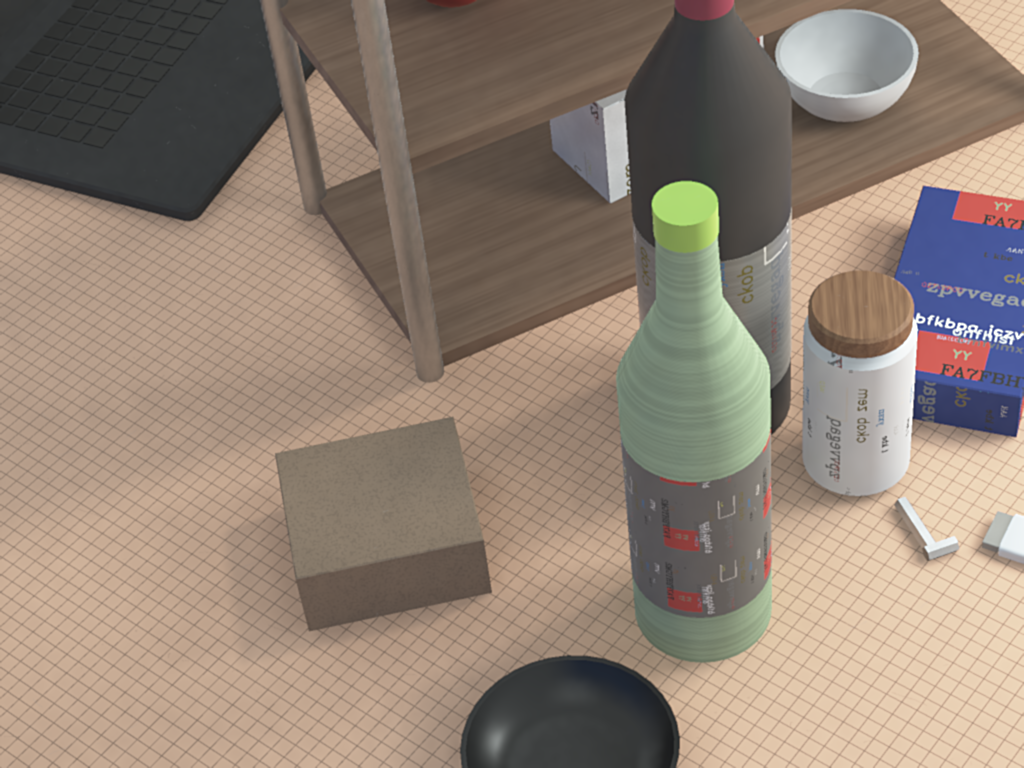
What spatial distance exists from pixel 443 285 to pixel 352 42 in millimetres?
171

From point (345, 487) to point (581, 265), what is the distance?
25.1cm

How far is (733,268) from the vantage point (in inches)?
47.30

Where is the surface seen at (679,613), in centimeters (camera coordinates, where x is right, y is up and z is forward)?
(8.9, -12.2, 117.8)

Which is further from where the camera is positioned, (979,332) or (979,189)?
(979,189)

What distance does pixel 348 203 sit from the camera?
4.837 ft

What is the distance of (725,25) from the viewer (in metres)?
1.121

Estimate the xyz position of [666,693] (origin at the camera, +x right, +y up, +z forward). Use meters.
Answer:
(0.083, -0.167, 1.194)

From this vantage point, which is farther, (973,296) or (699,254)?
(973,296)

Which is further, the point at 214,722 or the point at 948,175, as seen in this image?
the point at 948,175

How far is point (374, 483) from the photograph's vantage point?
1252 mm

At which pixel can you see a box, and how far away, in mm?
(382,524), 1230 mm

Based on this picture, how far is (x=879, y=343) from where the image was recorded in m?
1.183

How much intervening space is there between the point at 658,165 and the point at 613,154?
0.265m

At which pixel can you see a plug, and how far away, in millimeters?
[1006, 536], 1236 millimeters

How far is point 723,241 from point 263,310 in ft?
1.200

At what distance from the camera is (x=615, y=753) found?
45.89 inches

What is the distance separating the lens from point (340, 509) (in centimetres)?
124.1

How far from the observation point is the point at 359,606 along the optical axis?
4.058 ft
